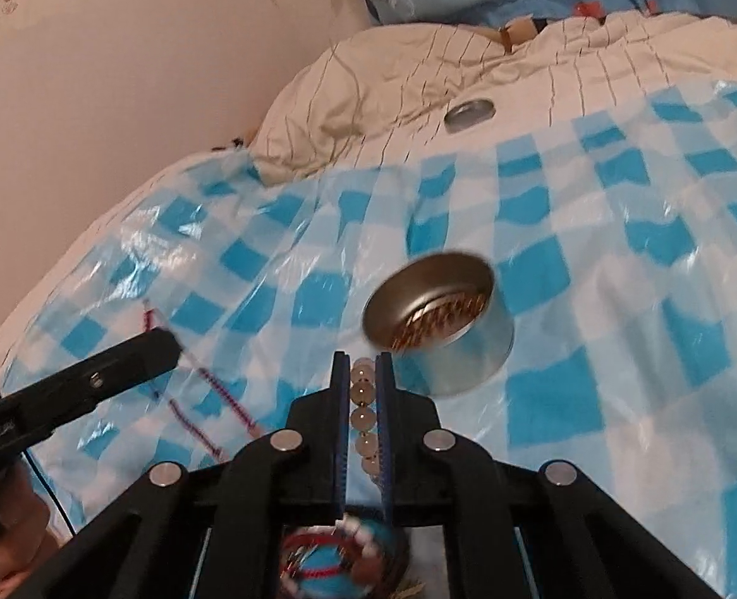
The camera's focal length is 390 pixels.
Pixel (655, 410) lies at roughly 158 mm from the camera.
Pixel (182, 461) is farther from the camera than pixel (634, 269) by 88 mm.
Between pixel (493, 3) and pixel (166, 395), the lens is nearest to pixel (166, 395).
In the real scene, pixel (655, 410) and pixel (182, 461) are separated by 347 mm, point to point.
From the lens, pixel (418, 262) is about 302 mm away.
By my estimate, pixel (94, 403) is 126 mm from the camera.
